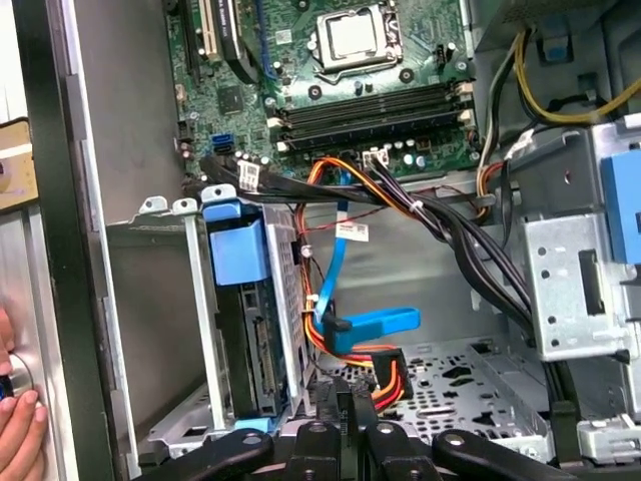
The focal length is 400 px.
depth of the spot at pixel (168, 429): 208 mm
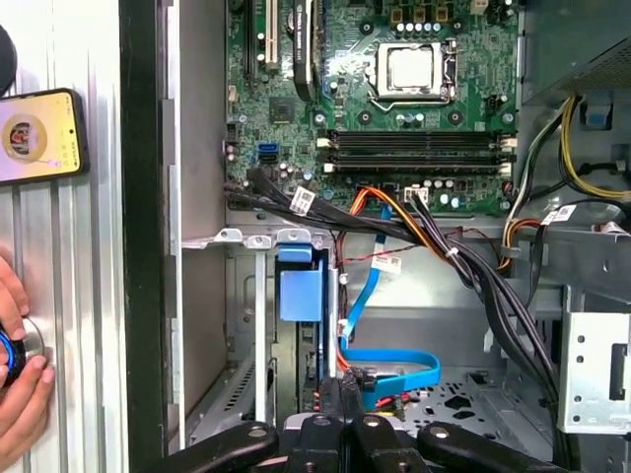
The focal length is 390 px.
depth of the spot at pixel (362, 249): 341 mm
